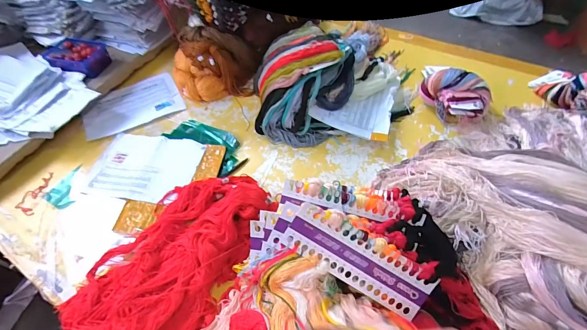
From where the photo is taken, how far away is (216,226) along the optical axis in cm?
60.6

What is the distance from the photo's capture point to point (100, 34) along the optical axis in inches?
43.21

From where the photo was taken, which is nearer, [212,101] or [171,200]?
[171,200]

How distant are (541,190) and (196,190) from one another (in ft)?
2.33

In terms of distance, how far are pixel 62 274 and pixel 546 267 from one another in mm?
920

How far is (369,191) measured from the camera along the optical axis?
0.65m

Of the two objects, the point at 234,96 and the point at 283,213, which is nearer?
the point at 283,213

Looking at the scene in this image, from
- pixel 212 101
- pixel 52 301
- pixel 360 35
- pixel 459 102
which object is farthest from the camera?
pixel 360 35

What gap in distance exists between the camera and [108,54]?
3.331ft

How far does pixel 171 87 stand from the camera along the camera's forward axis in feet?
3.33

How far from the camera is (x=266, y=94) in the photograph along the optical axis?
2.634 feet

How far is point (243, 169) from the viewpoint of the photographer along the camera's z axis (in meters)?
0.78

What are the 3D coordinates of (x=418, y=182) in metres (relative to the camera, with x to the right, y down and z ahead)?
(0.273, 0.038, 0.666)

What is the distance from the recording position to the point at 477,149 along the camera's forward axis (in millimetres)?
765

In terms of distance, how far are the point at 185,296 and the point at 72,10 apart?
3.369ft

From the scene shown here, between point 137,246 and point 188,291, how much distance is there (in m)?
0.17

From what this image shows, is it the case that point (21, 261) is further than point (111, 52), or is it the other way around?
point (111, 52)

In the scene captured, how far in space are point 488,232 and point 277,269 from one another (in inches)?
16.25

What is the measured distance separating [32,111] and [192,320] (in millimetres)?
760

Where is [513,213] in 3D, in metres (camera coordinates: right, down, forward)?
(0.419, 0.092, 0.582)

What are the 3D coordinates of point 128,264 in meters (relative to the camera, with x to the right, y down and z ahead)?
(-0.336, 0.202, 0.623)

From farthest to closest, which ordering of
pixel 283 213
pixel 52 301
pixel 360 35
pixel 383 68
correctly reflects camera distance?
pixel 360 35 → pixel 383 68 → pixel 52 301 → pixel 283 213

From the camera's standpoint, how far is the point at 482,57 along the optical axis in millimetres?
1034
